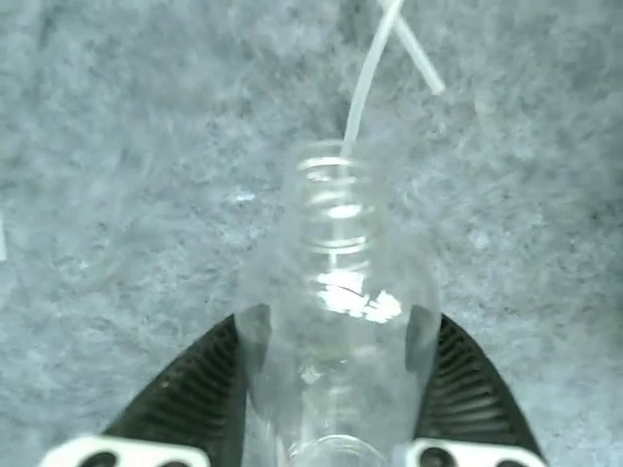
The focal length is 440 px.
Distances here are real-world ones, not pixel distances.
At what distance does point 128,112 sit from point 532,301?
132 millimetres

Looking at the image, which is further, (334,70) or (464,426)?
(334,70)

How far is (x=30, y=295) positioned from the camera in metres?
0.13

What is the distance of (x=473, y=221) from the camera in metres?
0.13

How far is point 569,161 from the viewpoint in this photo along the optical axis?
4.98 inches

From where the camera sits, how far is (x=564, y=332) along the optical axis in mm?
139

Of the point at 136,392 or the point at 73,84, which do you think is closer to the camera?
the point at 73,84

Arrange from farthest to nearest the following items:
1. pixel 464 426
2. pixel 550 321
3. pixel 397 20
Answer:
pixel 550 321
pixel 397 20
pixel 464 426

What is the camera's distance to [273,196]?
128 millimetres

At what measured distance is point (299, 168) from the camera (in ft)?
0.41

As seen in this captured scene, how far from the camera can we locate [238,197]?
5.03 inches

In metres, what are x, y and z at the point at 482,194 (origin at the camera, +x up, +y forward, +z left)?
(0.012, 0.128, -0.047)

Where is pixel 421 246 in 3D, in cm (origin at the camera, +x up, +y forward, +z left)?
(-0.4, 13.1, -3.0)

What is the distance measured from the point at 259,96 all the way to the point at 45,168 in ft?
0.21

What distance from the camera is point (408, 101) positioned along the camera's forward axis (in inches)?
4.82

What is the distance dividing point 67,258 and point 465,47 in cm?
12.9

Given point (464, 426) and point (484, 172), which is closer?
point (464, 426)

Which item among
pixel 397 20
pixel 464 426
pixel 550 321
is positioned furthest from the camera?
pixel 550 321

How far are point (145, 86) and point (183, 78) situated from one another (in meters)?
0.01

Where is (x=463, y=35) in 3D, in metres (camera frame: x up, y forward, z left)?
(0.054, 0.119, -0.038)

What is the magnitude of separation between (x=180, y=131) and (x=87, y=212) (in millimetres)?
36

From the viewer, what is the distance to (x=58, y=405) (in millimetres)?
141

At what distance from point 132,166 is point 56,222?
28 mm
